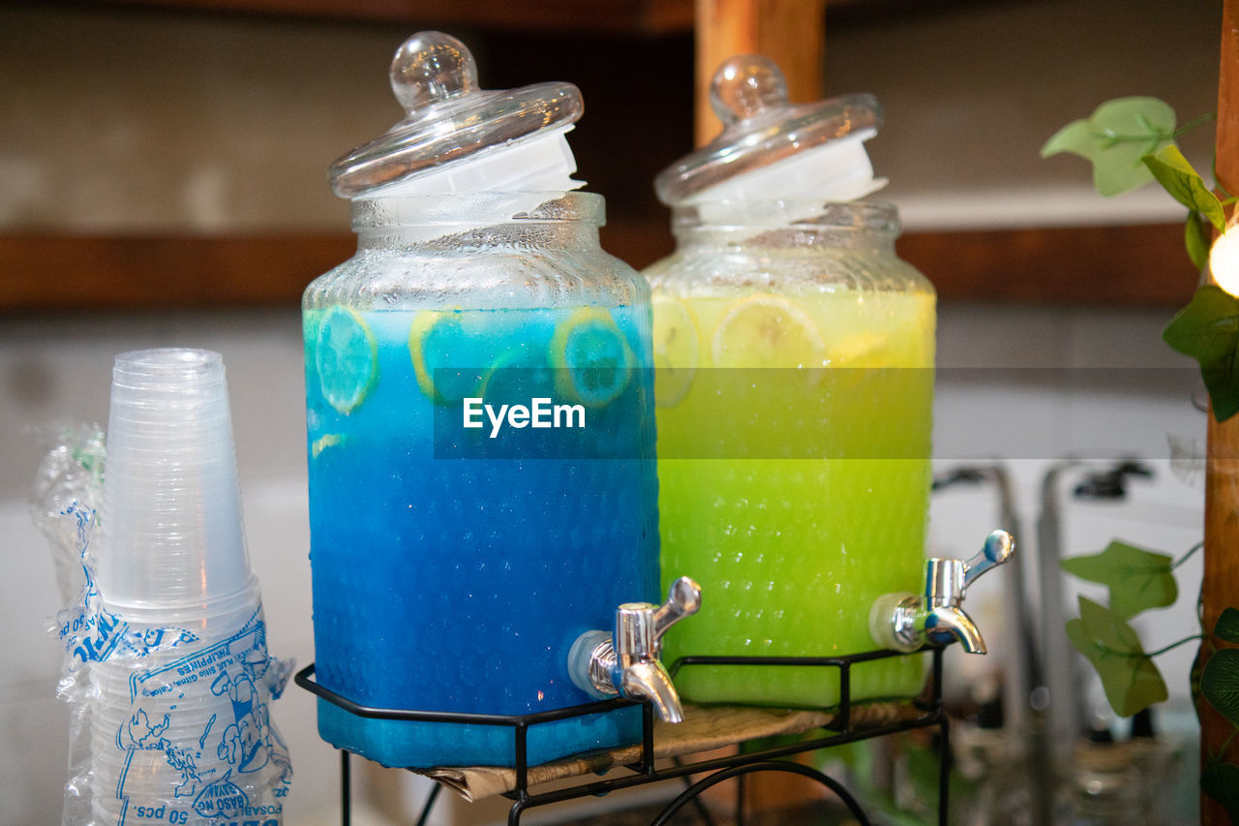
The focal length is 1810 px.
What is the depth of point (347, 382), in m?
0.853
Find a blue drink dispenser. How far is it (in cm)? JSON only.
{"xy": [500, 489], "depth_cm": 84.1}
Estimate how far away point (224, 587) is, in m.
0.861
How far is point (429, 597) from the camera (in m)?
0.844
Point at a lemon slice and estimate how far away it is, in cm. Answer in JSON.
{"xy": [767, 335], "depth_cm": 92.7}
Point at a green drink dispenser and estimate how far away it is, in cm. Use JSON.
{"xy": [793, 398], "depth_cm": 92.9}
